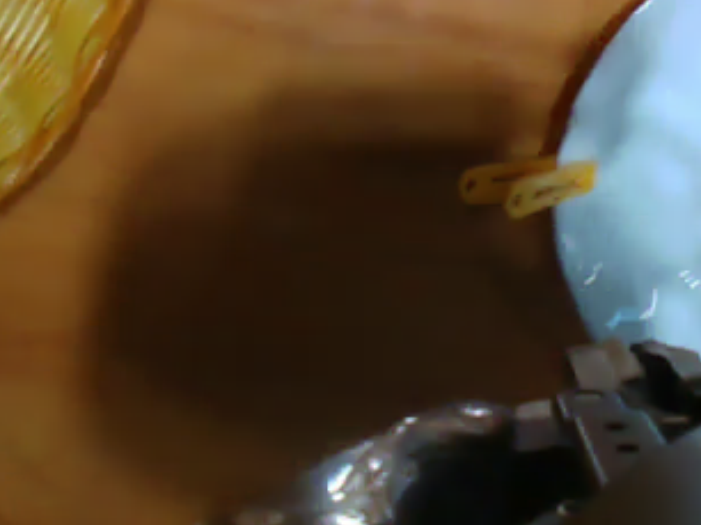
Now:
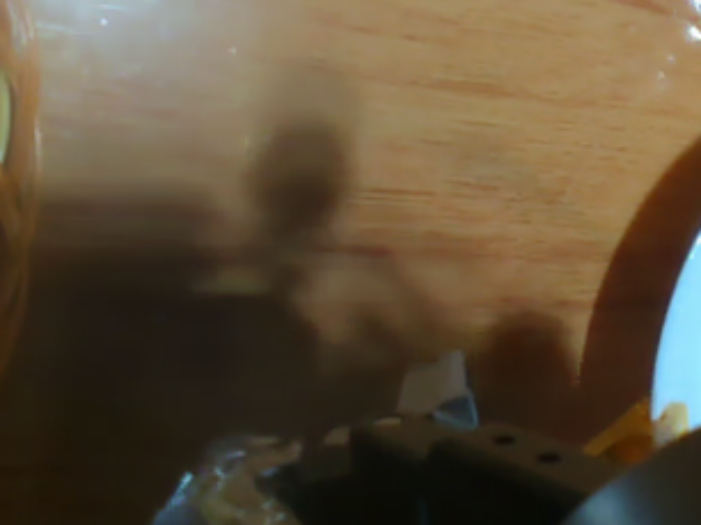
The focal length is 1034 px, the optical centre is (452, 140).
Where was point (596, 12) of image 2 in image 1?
out of view
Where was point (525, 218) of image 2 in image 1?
[512, 9]
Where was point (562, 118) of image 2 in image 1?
out of view
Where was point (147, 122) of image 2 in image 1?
out of view
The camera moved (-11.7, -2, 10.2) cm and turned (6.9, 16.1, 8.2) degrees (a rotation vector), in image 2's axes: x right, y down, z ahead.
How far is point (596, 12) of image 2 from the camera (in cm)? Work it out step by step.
Same point in image 1: out of view, so can't triangulate
Depth by eye ≈ 30.9 cm
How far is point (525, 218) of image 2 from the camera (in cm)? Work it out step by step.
Same point in image 1: (512, 9)
Lens distortion: small
Corrected for the turn = (512, 9) rotated by (-6.9, -16.1, -8.2) degrees = (208, 147)
Shift in x = 208 - 525 = -317 px
Pixels from centre = 208 - 452 = -244 px
Depth = (focal length · move right - pixels from centre · move ahead) / shift = (1034 · (-11.7) - (-244) · 10.2) / (-317) = (-12097.8 - (-2488.8)) / (-317) = -9609 / (-317) = 30.3 cm
